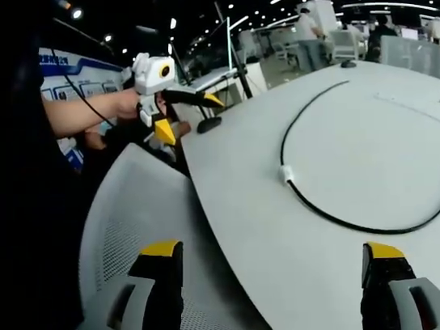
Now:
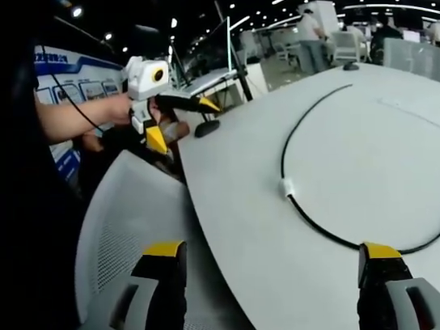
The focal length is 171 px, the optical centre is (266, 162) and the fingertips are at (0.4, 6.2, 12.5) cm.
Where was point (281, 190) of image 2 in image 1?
[280, 177]
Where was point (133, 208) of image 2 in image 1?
[138, 201]
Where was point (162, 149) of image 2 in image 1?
[171, 140]
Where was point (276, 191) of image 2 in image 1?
[276, 178]
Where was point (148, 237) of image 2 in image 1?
[153, 231]
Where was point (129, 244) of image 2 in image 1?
[135, 238]
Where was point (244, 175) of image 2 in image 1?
[246, 166]
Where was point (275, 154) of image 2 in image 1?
[274, 146]
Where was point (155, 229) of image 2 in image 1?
[160, 222]
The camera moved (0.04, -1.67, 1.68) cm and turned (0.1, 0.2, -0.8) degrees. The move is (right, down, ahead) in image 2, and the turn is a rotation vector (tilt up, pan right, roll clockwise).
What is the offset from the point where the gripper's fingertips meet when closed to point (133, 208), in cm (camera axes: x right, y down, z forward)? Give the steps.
Match in image 1: (138, 201)
Lens distortion: too large to triangulate
Estimated depth ≈ 22.9 cm
Right of the camera ≈ -23.8 cm
Down from the camera ≈ 8.2 cm
Offset = (right, down, depth) - fingertips = (-23.8, 8.2, 22.9) - (0.4, 6.2, 12.5) = (-24.2, 2.0, 10.4) cm
Is that point where the fingertips would close? no
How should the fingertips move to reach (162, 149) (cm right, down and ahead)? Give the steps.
Match in image 1: (171, 140)
Lens distortion: too large to triangulate
Estimated depth ≈ 20.8 cm
Right of the camera ≈ -14.5 cm
Down from the camera ≈ -1.9 cm
Offset = (right, down, depth) - fingertips = (-14.5, -1.9, 20.8) - (0.4, 6.2, 12.5) = (-14.9, -8.1, 8.3) cm
Is that point where the fingertips would close? no
